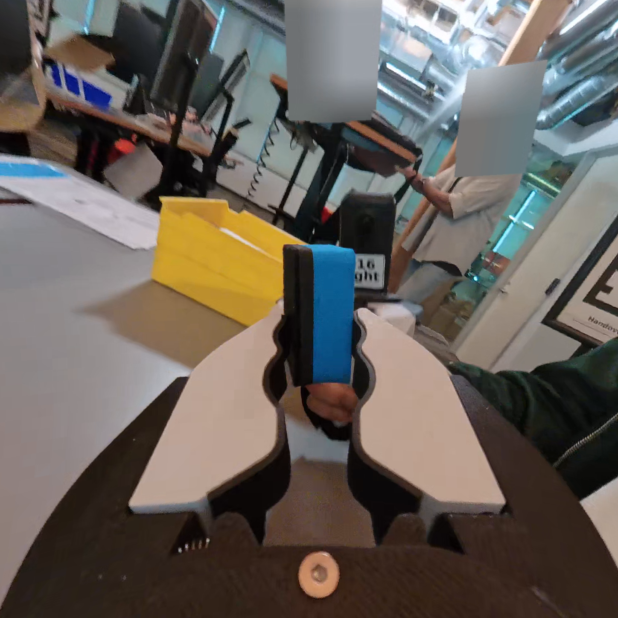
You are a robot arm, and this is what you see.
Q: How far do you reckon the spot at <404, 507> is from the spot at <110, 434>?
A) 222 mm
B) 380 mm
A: A
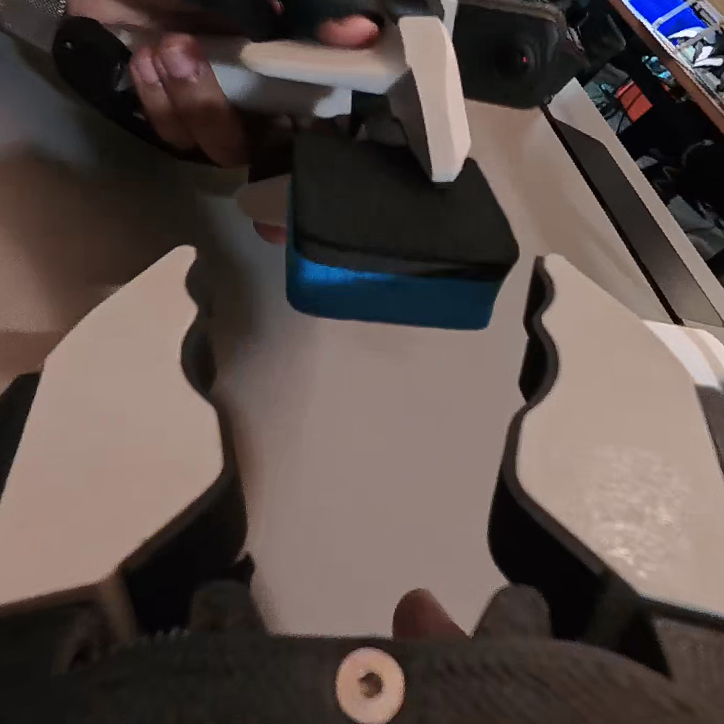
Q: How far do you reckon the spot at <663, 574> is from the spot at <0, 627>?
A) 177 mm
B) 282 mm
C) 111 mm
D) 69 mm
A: D
